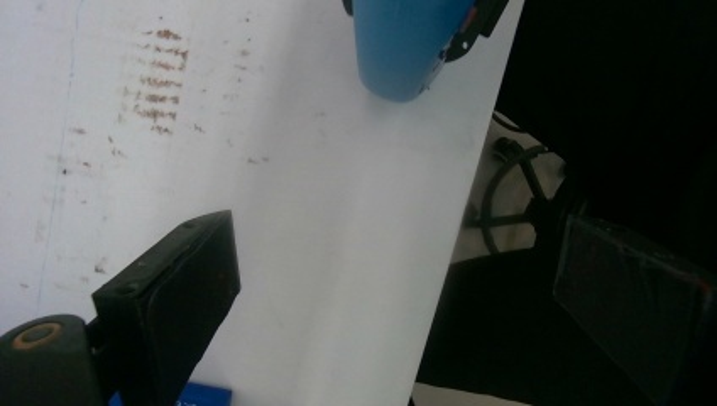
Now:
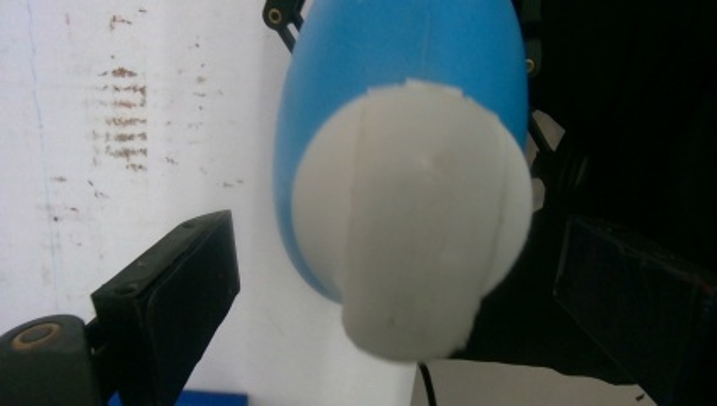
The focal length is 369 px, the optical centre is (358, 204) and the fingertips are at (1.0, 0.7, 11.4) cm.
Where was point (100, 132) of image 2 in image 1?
[132, 90]
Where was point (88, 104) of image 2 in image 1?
[126, 59]
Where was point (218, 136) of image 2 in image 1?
[252, 110]
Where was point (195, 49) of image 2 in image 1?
[244, 23]
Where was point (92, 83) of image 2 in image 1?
[134, 40]
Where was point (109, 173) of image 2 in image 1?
[132, 132]
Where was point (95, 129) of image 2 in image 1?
[128, 86]
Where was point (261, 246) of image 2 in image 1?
[273, 229]
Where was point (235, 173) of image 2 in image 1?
[262, 150]
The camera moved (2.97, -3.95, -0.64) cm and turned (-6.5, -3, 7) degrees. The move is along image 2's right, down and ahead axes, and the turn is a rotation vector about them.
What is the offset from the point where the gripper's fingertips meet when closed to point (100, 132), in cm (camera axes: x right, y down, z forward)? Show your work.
Match in image 1: (132, 90)
Lens distortion: small
With the camera's turn undone = (132, 90) rotated by (6.5, 3, -7) degrees = (135, 75)
Parallax in y = 75 - 132 = -57 px
Pixels from centre = 75 - 204 = -129 px
Depth = (focal length * move down - pixels from centre * move ahead) / parallax = (369 * (-3.95) - (-129) * (-0.64)) / (-57) = (-1457.55 - 82.56) / (-57) = -1540.11 / (-57) = 27.0 cm
Right of the camera ≈ -19.2 cm
Down from the camera ≈ -5.3 cm
Offset = (right, down, depth) - fingertips = (-19.2, -5.3, 27.0) - (1.0, 0.7, 11.4) = (-20.2, -6.0, 15.6) cm
Between the fingers? no
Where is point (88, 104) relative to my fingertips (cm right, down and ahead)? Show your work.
Match in image 1: (126, 59)
Lens distortion: small
With the camera's turn undone = (126, 59) rotated by (6.5, 3, -7) degrees = (123, 43)
Parallax in y = 43 - 104 = -61 px
Pixels from centre = 43 - 204 = -161 px
Depth = (focal length * move down - pixels from centre * move ahead) / parallax = (369 * (-3.95) - (-161) * (-0.64)) / (-61) = (-1457.55 - 103.04) / (-61) = -1560.59 / (-61) = 25.6 cm
Right of the camera ≈ -19.0 cm
Down from the camera ≈ -7.1 cm
Offset = (right, down, depth) - fingertips = (-19.0, -7.1, 25.6) - (1.0, 0.7, 11.4) = (-20.0, -7.8, 14.2) cm
Between the fingers? no
